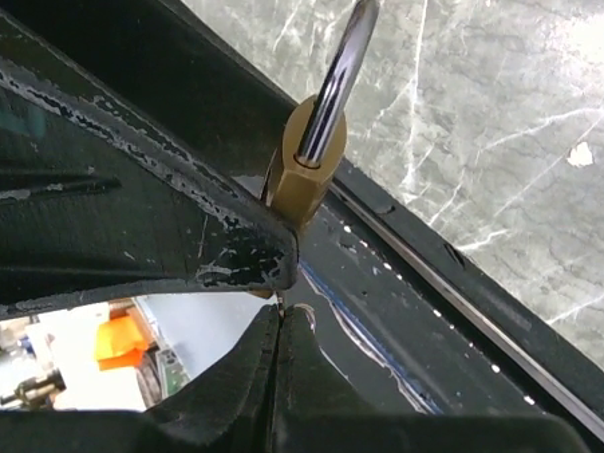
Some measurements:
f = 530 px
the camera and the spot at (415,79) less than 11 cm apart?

no

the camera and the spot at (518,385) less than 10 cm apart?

no

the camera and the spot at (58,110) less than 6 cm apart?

no

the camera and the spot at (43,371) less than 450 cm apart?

yes

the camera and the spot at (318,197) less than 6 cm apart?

no

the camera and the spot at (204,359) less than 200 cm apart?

yes

